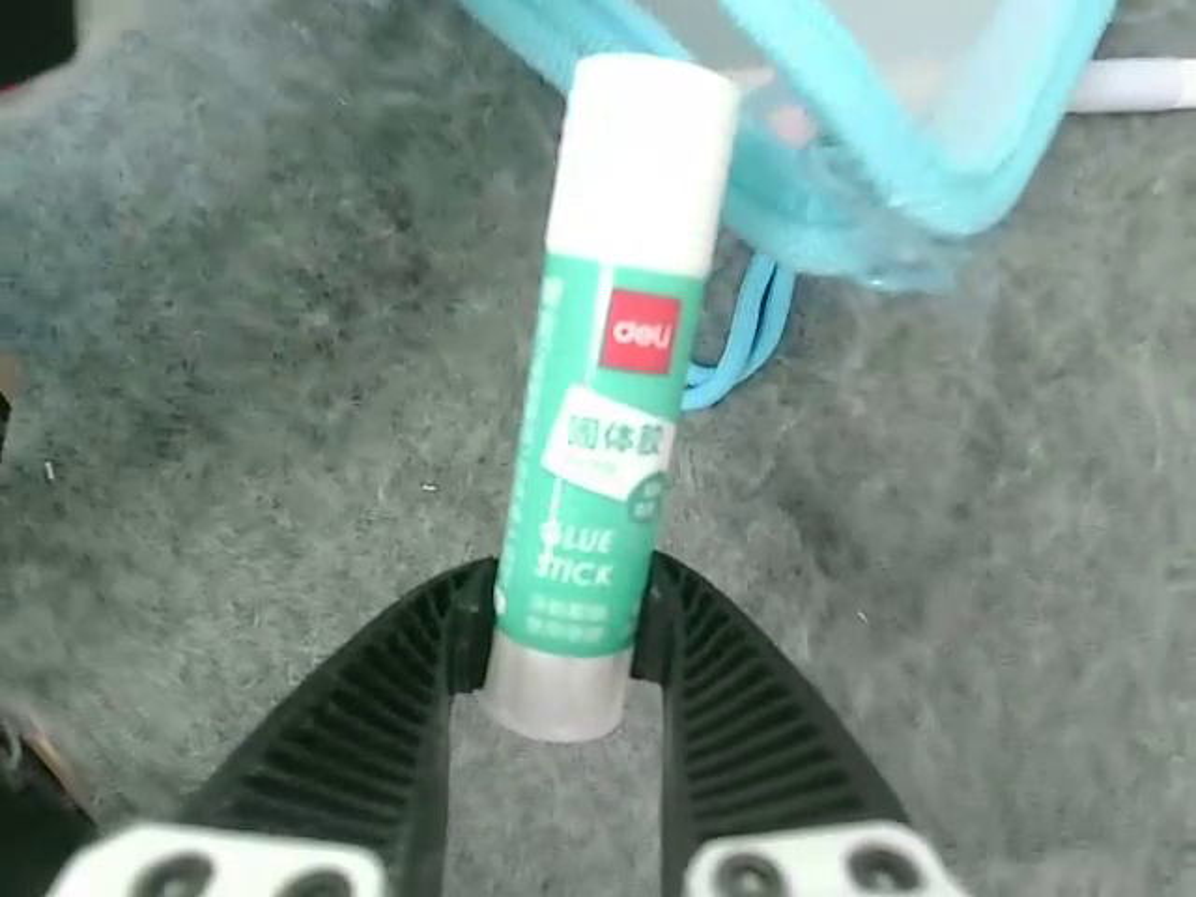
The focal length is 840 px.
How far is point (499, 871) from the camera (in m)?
0.23
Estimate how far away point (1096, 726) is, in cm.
24.4
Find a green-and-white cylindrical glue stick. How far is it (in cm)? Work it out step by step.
Location: (649, 122)
Endpoints: (538, 739), (662, 59)
Size in the image = √((662 - 538)² + (739 - 59)²) = 691 px
Real size ≈ 9.1 cm
Depth = focal length × real size / size in the image = 840 × 9.1 / 691 = 11.1 cm
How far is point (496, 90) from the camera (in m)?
0.20
